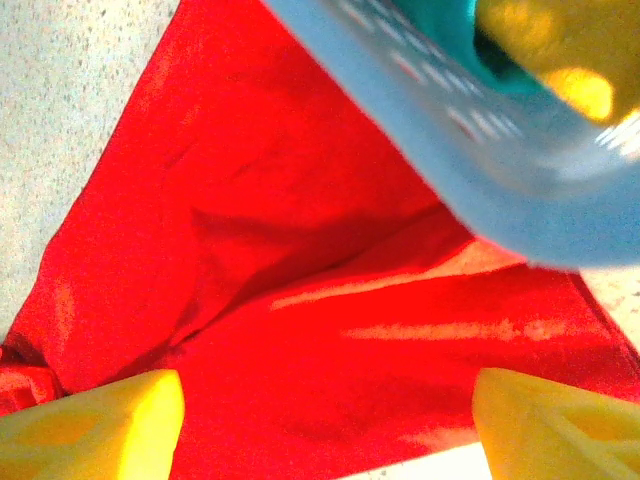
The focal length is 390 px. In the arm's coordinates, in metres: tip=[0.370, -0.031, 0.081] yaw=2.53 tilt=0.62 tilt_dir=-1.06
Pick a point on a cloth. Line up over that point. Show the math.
Cloth: at (252, 245)
Going straight down, the gripper lands at: (422, 305)
Gap right in the image ≈ -0.081 m
Gap up in the image ≈ 0.016 m
Image right, in the arm's axes = (cos(yaw), sin(yaw)) = (cos(2.53), sin(2.53)) = (-0.819, 0.574)
Image up, in the arm's axes = (-sin(yaw), cos(yaw)) = (-0.574, -0.819)
Move = gap right × image right + gap up × image up = -0.081 × (-0.819, 0.574) + 0.016 × (-0.574, -0.819) = (0.057, -0.060) m
Goal = tip + move = (0.370, -0.031) + (0.057, -0.060) = (0.427, -0.091) m
Length of the move = √(0.057² + (-0.060)²) = 0.083 m
Lined up to begin with (within 0.02 m)? 0.083 ≥ 0.02, so no
